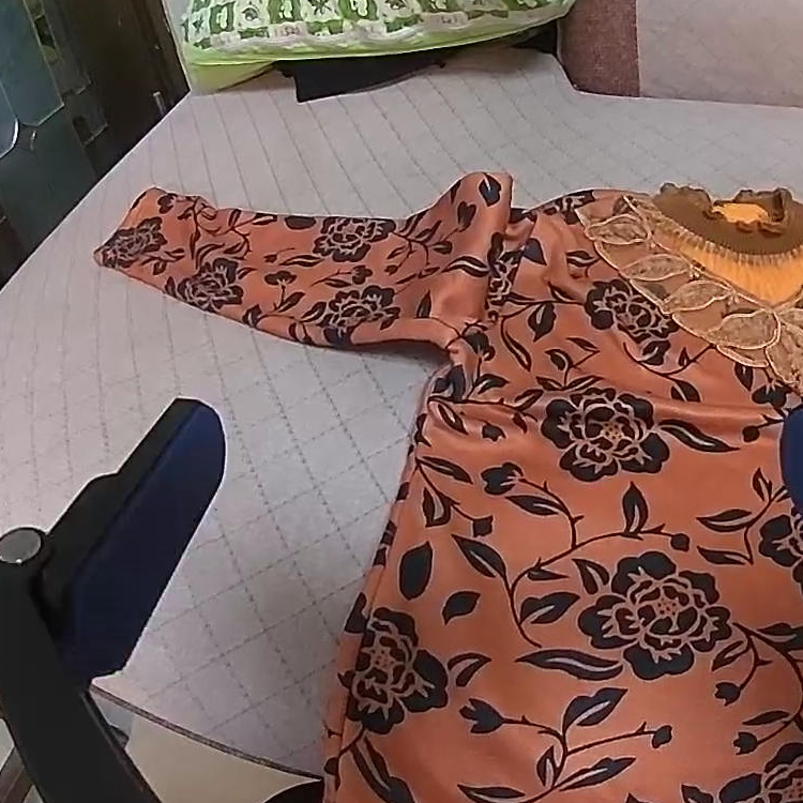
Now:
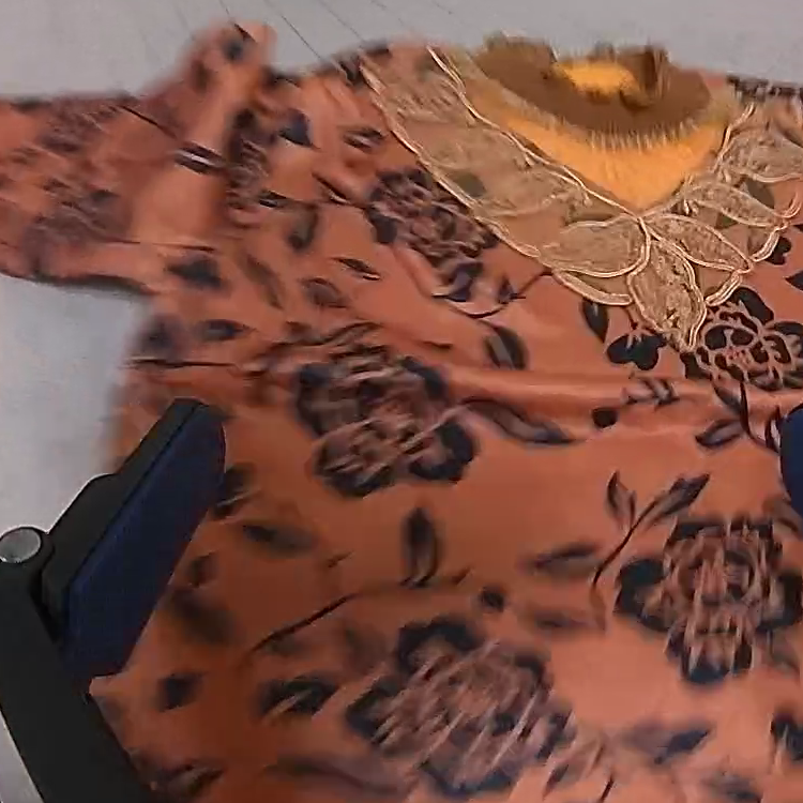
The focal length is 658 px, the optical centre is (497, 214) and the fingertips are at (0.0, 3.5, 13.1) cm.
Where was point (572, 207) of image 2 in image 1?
[727, 305]
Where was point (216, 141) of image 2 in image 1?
[484, 256]
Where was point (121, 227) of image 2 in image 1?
[417, 311]
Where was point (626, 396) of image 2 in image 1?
[766, 419]
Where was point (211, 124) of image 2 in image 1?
[480, 245]
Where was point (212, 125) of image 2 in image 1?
[481, 245]
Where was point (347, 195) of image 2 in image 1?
[570, 296]
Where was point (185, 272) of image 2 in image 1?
[471, 340]
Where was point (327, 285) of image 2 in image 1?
[561, 354]
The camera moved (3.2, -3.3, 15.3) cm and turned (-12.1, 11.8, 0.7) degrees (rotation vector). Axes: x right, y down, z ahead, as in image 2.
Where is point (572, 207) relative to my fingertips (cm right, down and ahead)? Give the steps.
In image 1: (727, 305)
Lens distortion: too large to triangulate
Estimated depth ≈ 34.1 cm
Right of the camera = (x − centre x) × depth / focal length = (572 − 497) × 34.1 / 658 = 3.9 cm
Down from the camera = (y − centre y) × depth / focal length = (207 − 214) × 34.1 / 658 = -0.4 cm
From the fingertips = (right, down, depth) − fingertips = (3.9, -0.4, 34.1) − (0.0, 3.5, 13.1) = (3.9, -3.9, 21.0) cm
Is that point where the fingertips would close? no
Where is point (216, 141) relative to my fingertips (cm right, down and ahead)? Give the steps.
In image 1: (484, 256)
Lens distortion: too large to triangulate
Estimated depth ≈ 30.6 cm
Right of the camera ≈ -14.0 cm
Down from the camera ≈ -3.6 cm
From the fingertips = (right, down, depth) − fingertips = (-14.0, -3.6, 30.6) − (0.0, 3.5, 13.1) = (-14.0, -7.1, 17.5) cm
Is that point where the fingertips would close? no
